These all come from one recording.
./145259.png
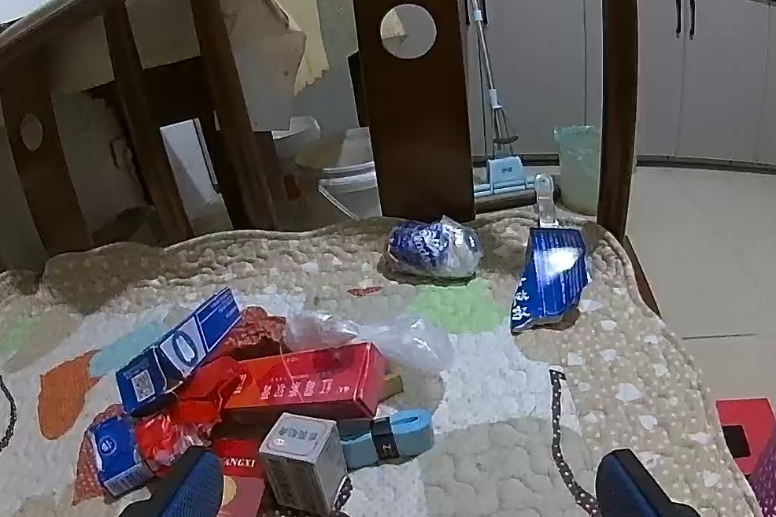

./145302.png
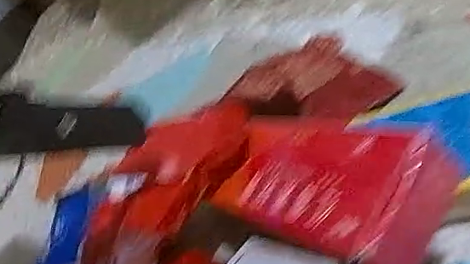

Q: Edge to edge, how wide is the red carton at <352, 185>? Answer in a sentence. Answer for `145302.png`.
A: Edge to edge, the red carton at <352, 185> spans 4.1 centimeters.
